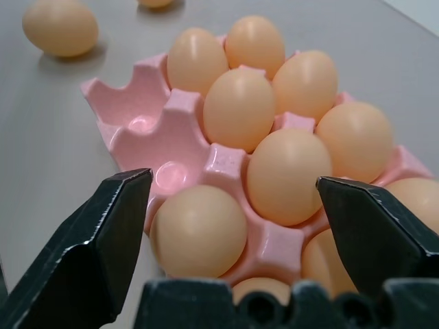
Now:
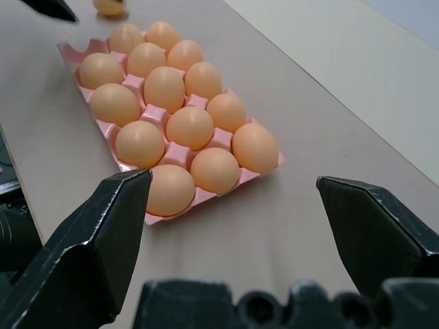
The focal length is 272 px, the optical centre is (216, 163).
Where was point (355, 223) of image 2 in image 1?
on the gripper
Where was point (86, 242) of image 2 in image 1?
on the gripper
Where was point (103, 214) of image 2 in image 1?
on the gripper
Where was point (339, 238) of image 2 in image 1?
on the gripper
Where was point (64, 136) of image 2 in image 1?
hidden
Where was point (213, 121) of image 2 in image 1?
hidden
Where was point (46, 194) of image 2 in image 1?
out of view
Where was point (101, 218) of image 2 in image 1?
on the gripper
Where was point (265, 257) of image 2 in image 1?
out of view
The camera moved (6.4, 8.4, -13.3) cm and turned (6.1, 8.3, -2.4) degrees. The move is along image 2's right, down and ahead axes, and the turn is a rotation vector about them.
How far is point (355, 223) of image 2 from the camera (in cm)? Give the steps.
Match in image 1: it moves with the camera, so can't triangulate
Estimated depth ≈ 7.8 cm
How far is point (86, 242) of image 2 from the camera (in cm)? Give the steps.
Match in image 1: it moves with the camera, so can't triangulate
Estimated depth ≈ 5.6 cm
